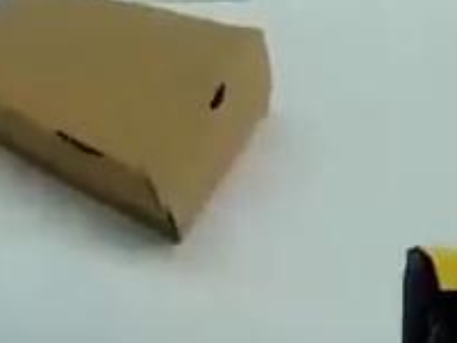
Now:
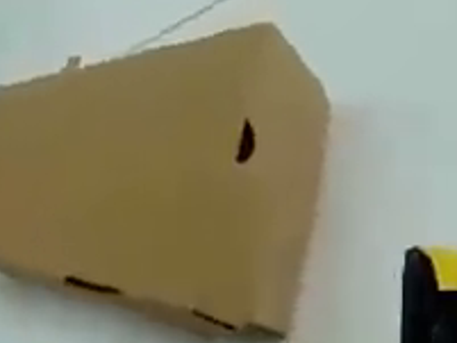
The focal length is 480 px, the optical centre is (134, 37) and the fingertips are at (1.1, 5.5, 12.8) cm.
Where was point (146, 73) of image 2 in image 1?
[154, 25]
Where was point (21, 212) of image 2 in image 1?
[28, 82]
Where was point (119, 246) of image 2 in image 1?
[105, 124]
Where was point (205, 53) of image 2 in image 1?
[205, 30]
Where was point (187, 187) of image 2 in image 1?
[164, 108]
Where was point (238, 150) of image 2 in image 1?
[212, 98]
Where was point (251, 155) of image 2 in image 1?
[218, 106]
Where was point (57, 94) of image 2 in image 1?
[77, 8]
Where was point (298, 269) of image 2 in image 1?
[206, 196]
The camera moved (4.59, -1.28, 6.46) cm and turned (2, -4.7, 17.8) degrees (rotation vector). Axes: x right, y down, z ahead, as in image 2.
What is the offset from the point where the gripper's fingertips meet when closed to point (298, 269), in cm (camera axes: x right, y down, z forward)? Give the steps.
In image 1: (206, 196)
Lens distortion: too large to triangulate
Depth ≈ 24.3 cm
Right of the camera ≈ 9.5 cm
Down from the camera ≈ 13.5 cm
From the fingertips = (right, down, depth) − fingertips = (9.5, 13.5, 24.3) − (1.1, 5.5, 12.8) = (8.4, 8.0, 11.5) cm
Would the fingertips close on that exact spot? no
